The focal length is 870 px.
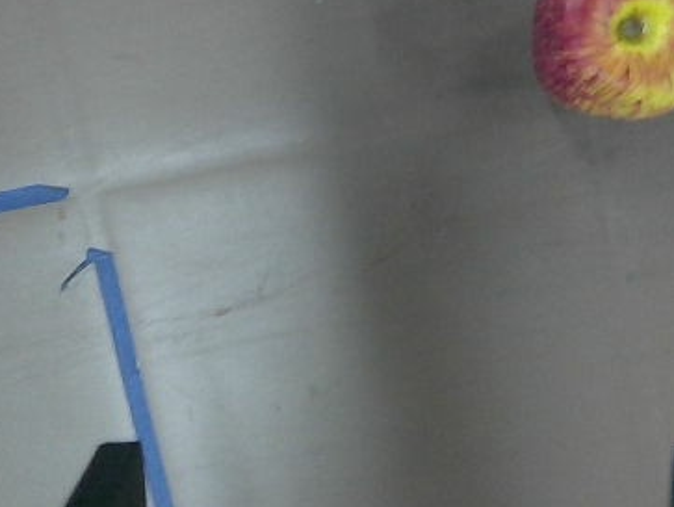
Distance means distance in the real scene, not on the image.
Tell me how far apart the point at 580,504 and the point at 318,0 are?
273mm

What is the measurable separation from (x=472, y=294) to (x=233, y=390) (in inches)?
4.92

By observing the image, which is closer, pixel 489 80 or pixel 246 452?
pixel 489 80

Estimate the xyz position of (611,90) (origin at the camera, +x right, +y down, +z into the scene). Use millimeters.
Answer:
(105, -63, 329)

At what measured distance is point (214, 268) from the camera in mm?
413

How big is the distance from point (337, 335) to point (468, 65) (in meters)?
0.14

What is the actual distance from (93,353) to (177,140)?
0.11 metres

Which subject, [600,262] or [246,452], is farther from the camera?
[246,452]

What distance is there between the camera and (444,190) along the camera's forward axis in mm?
399

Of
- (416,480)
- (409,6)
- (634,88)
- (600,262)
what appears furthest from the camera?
(416,480)

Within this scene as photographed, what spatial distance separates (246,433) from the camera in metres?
0.43

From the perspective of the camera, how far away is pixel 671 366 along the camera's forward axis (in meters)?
0.42

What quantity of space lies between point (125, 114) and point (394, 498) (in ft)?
0.75

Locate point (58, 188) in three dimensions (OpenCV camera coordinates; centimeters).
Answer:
(-13.1, -3.1, 40.6)

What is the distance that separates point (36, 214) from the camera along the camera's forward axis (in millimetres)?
410

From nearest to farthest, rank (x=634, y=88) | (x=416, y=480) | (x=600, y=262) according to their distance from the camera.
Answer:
(x=634, y=88) < (x=600, y=262) < (x=416, y=480)

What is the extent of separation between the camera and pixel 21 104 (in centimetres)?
39.7

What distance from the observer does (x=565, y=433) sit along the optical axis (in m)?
0.43

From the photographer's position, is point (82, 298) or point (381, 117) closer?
point (381, 117)

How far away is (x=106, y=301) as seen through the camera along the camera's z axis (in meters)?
0.42

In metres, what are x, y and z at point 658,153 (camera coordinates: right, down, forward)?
(0.145, -0.045, 0.392)

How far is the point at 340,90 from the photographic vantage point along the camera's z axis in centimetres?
39.0

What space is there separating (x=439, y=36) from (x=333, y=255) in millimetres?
112
